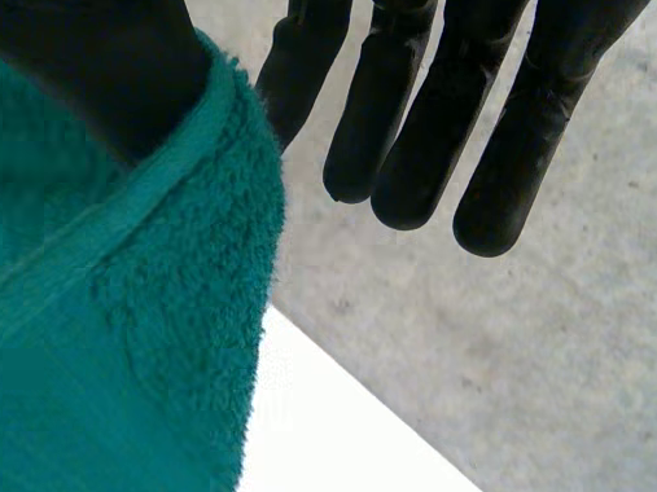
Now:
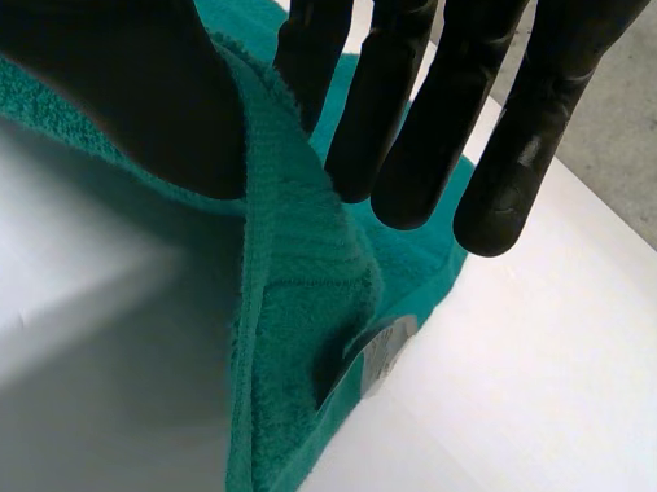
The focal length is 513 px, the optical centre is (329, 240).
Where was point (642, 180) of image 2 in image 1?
[464, 431]
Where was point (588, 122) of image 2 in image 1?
[414, 380]
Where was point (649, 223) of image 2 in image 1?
[477, 469]
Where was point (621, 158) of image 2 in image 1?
[444, 412]
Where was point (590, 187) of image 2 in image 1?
[423, 438]
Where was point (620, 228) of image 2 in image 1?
[451, 482]
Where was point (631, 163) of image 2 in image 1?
[453, 416]
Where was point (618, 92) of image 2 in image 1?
[433, 356]
